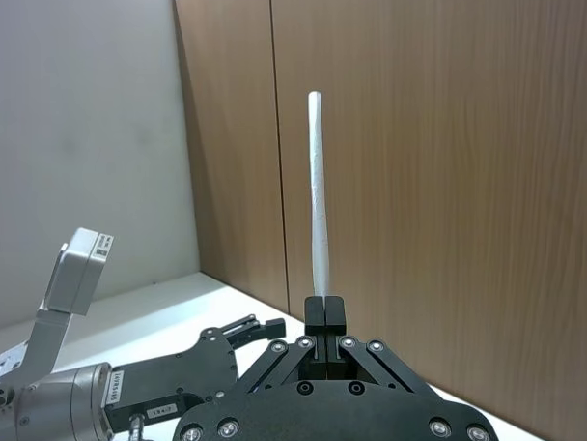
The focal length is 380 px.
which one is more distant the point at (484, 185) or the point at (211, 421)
The point at (484, 185).
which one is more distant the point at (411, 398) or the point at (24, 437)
The point at (24, 437).
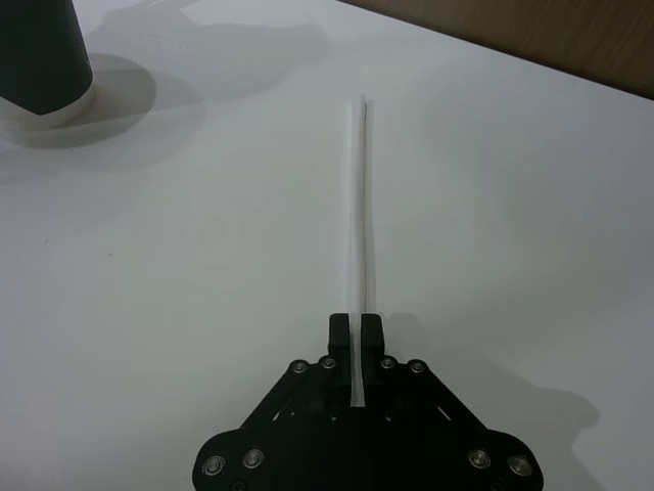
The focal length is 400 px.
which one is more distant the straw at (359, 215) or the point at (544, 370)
The straw at (359, 215).
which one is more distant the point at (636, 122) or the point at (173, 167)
The point at (636, 122).
